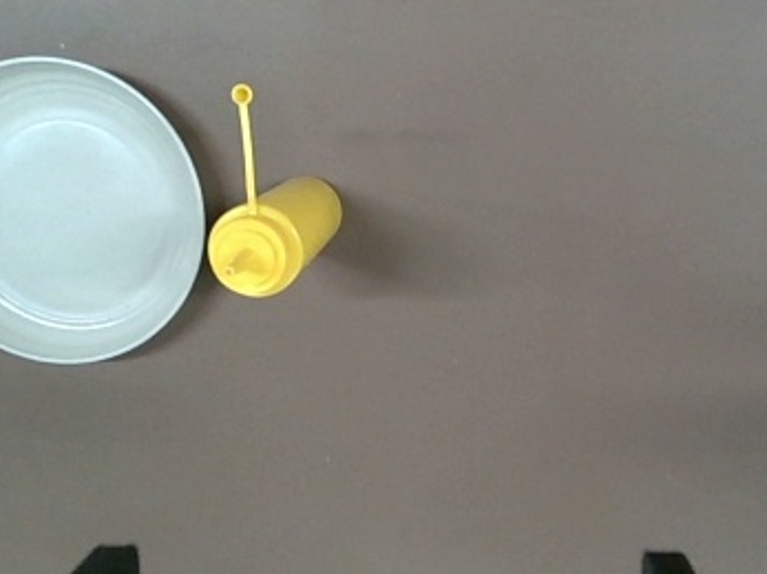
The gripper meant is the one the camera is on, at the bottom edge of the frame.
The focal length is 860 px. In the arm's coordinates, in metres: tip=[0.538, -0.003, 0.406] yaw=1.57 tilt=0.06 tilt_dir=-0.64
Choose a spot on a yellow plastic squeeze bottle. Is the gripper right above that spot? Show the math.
Yellow plastic squeeze bottle: at (264, 239)
Going straight down, the gripper lands at: (454, 248)
Gap right in the picture ≈ -0.087 m
Gap up in the picture ≈ 0.029 m
Picture right, in the arm's axes = (cos(yaw), sin(yaw)) = (cos(1.57), sin(1.57)) = (0.001, 1.000)
Picture up, in the arm's axes = (-sin(yaw), cos(yaw)) = (-1.000, 0.001)
Move = gap right * picture right + gap up * picture up = -0.087 * (0.001, 1.000) + 0.029 * (-1.000, 0.001) = (-0.029, -0.087) m
Target = tip + move = (0.538, -0.003) + (-0.029, -0.087) = (0.509, -0.090) m
Length of the move = sqrt((-0.029)^2 + (-0.087)^2) = 0.092 m
Lined up (within 0.02 m)? 0.092 >= 0.02, so no
